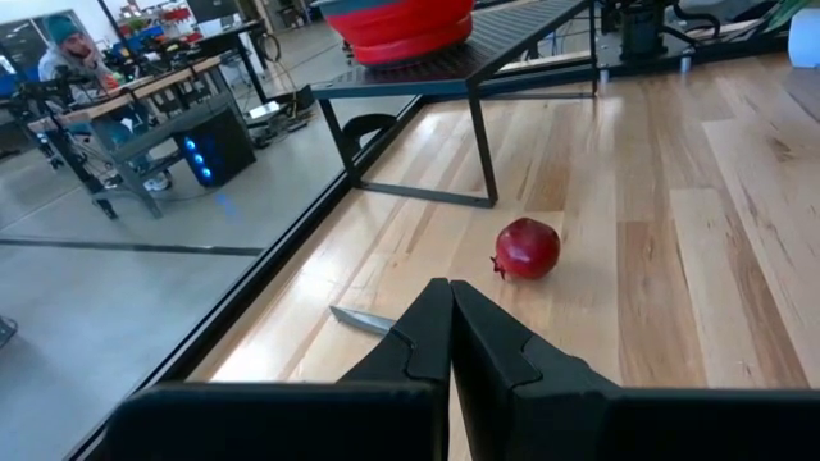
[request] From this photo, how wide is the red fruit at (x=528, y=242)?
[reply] 4.6 centimetres, roughly.
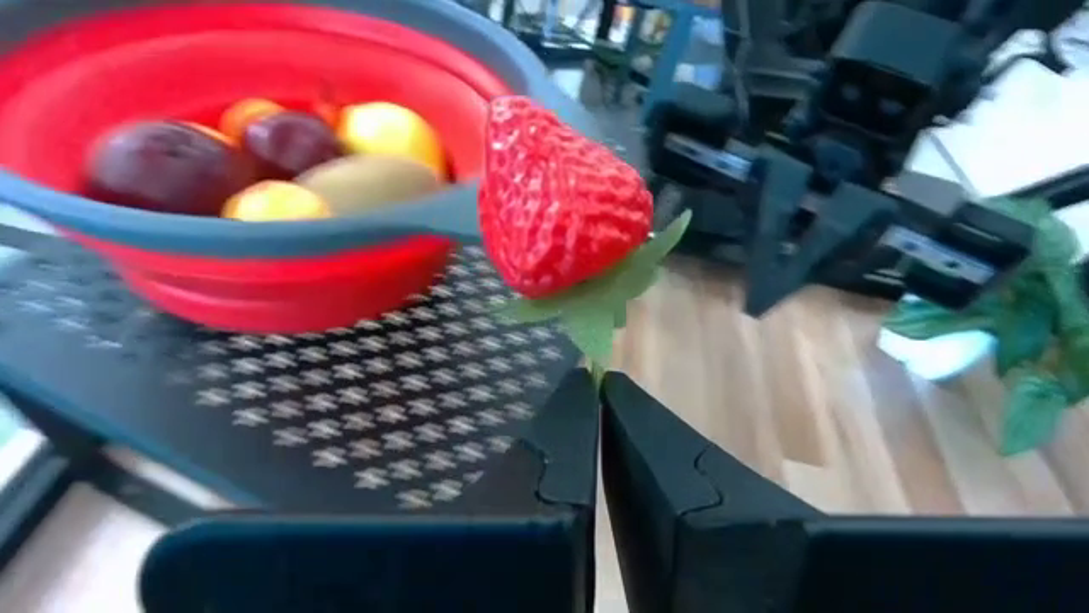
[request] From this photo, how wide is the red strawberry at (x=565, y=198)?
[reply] 3.2 centimetres, roughly.
